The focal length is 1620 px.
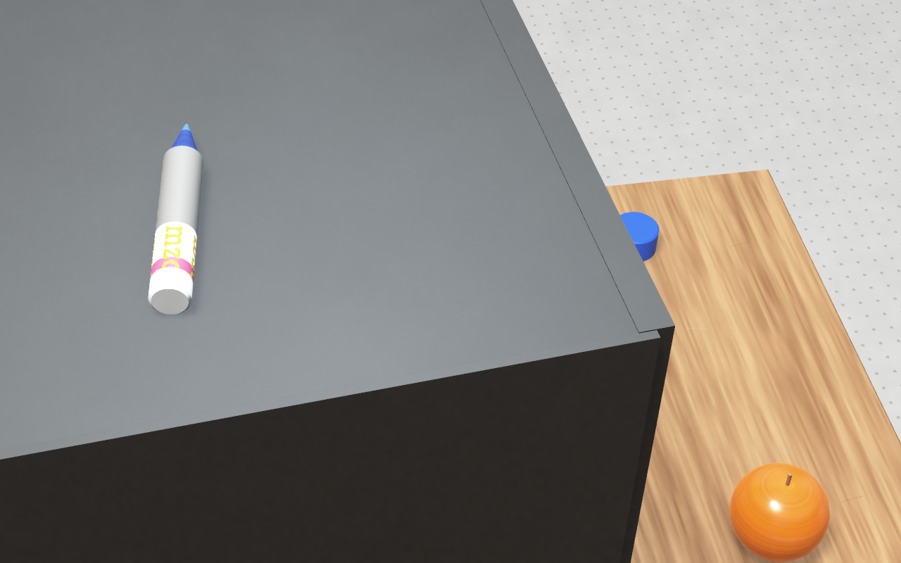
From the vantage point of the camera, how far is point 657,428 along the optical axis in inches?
43.30

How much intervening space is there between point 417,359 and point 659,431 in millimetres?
596

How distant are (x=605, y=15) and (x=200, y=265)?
2.542 meters

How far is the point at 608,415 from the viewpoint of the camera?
55.9cm

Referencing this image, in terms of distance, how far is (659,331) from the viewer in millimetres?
540

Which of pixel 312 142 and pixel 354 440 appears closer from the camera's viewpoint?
pixel 354 440

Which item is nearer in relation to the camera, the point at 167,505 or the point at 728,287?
the point at 167,505

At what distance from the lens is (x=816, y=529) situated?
0.994 metres

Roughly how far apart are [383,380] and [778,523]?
53.1 cm

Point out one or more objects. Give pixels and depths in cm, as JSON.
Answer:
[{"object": "marker", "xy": [177, 227], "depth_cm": 54.6}]

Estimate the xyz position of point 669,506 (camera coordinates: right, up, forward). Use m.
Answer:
(0.143, -0.146, 1.054)

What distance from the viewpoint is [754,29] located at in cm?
300.3

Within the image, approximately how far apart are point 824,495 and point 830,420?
4.47 inches

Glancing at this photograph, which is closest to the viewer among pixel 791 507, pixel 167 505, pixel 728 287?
pixel 167 505

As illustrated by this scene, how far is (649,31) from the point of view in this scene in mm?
2988

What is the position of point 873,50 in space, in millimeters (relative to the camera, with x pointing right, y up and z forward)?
(776, 424, 2968)

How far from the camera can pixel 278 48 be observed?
640 mm

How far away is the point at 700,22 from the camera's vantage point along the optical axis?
3.013m
